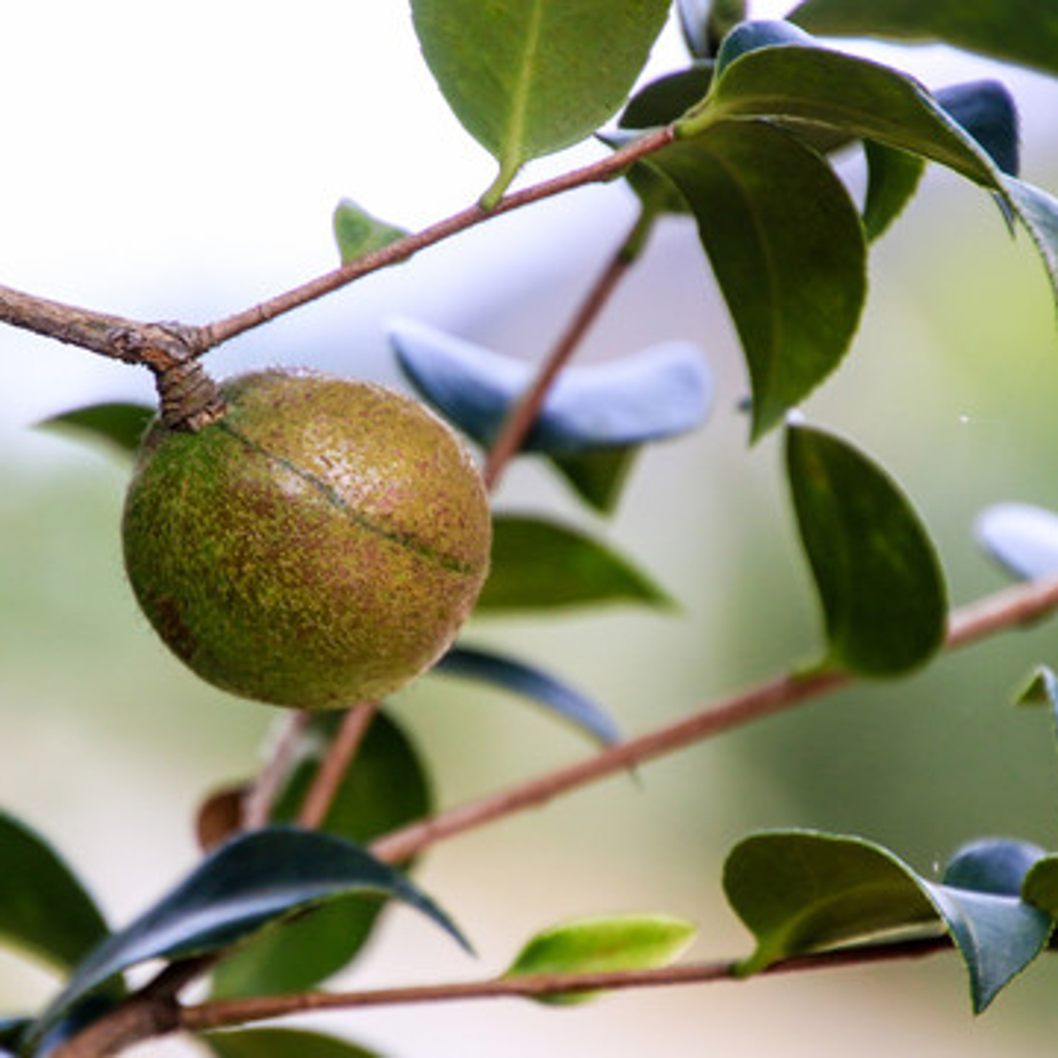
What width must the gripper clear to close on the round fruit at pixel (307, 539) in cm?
3.4
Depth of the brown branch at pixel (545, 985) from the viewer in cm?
27.1
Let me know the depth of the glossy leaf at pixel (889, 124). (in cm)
21.9
